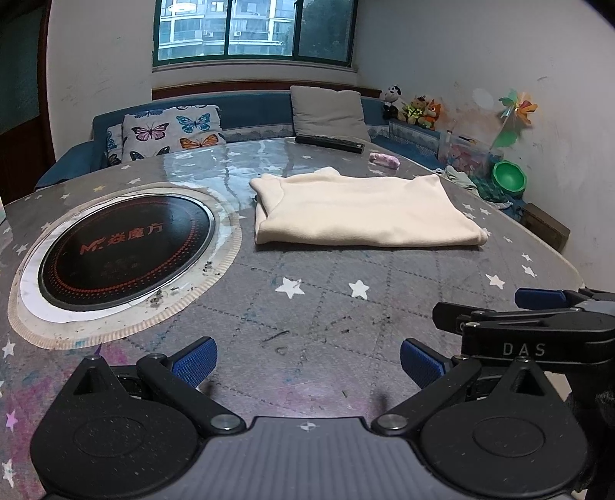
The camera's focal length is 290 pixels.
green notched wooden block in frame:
false
the grey star-patterned table at pixel <307, 300> depth estimate (centimeters):
23
the cream garment at pixel <365, 209> camera depth (centimeters):
32
round black induction hob in view:
true
pixel <476, 235>/pixel <94, 139> closer to camera:
pixel <476, 235>
